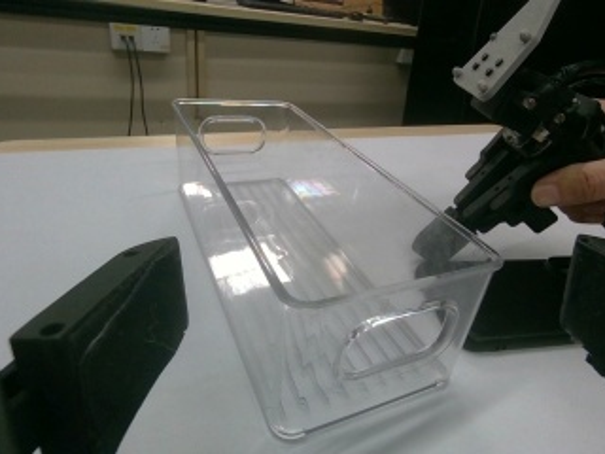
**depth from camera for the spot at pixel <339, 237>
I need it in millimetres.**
300 mm.

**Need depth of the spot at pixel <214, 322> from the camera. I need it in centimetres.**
23.5 cm.

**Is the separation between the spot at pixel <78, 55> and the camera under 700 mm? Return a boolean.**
False

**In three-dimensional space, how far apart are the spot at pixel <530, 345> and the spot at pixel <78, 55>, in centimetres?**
146.6 cm.

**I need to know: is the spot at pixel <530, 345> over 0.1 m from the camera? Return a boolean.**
True

